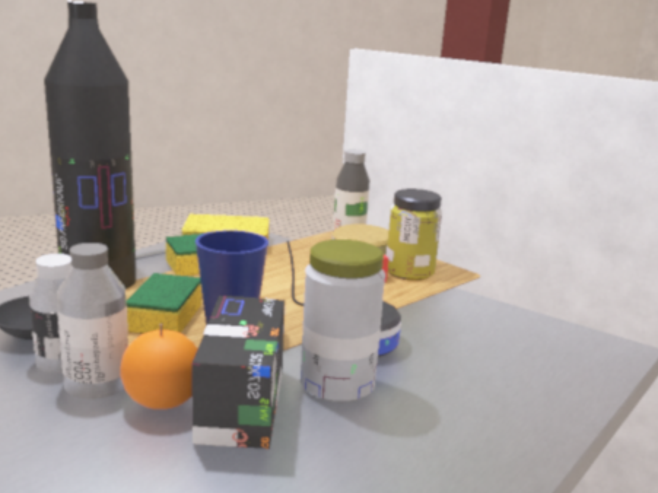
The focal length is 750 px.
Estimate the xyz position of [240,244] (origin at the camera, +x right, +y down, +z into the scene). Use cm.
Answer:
(-9.2, -0.2, 77.5)

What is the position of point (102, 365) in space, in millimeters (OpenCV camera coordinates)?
(-193, 101, 631)

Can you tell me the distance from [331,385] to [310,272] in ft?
0.332

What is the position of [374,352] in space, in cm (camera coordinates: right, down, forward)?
(3.9, 9.2, 65.4)

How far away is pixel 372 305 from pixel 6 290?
458 millimetres

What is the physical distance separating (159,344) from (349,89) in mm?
822

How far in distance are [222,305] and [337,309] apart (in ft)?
0.354

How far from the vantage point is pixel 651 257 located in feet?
3.568

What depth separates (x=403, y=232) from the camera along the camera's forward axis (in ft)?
3.031

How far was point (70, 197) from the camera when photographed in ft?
2.653

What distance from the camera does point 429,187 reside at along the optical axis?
4.186 ft

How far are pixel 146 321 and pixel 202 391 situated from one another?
209mm

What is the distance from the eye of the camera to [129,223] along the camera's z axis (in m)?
0.850

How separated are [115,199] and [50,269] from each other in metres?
0.187

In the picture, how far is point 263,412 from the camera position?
1.869 feet

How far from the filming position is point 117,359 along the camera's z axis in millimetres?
640

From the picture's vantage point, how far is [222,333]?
23.89 inches

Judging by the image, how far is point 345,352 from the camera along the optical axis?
63.5 cm
